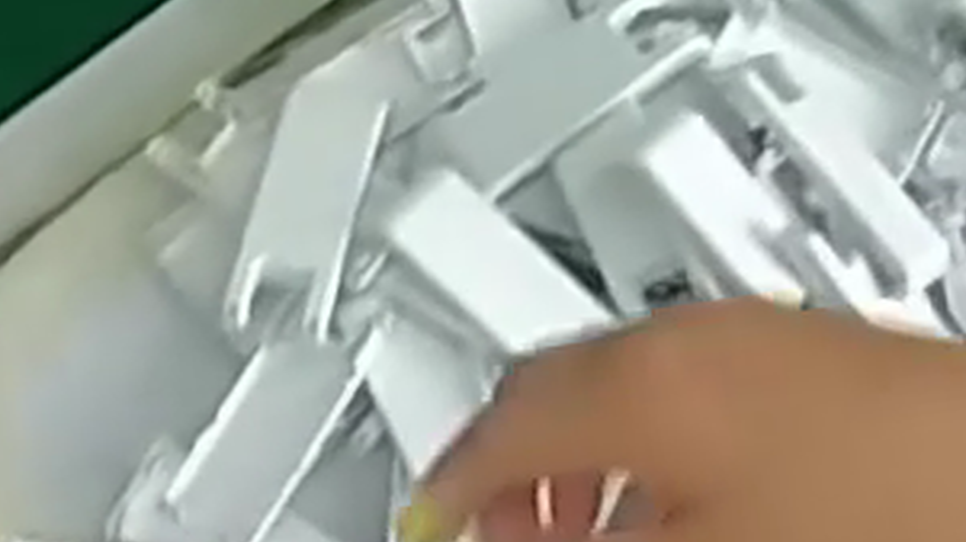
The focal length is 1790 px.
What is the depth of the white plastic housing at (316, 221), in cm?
67.5
